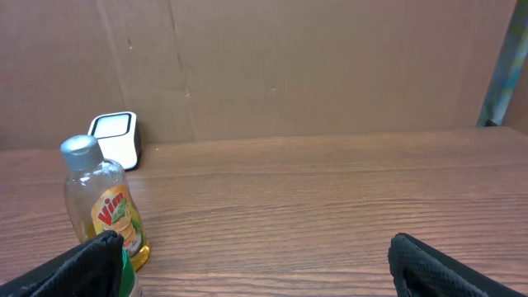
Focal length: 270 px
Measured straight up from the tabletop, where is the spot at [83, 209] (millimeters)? 102 mm
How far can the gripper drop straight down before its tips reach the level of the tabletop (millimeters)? 184 mm
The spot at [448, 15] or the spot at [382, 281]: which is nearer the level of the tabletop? the spot at [382, 281]
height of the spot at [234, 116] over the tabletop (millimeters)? 56 mm
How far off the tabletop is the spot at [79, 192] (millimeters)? 118 mm
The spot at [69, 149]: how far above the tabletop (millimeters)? 161 mm
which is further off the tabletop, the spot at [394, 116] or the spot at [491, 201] the spot at [394, 116]
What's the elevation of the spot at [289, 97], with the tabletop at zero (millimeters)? 92 mm
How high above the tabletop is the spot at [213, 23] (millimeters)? 253 mm
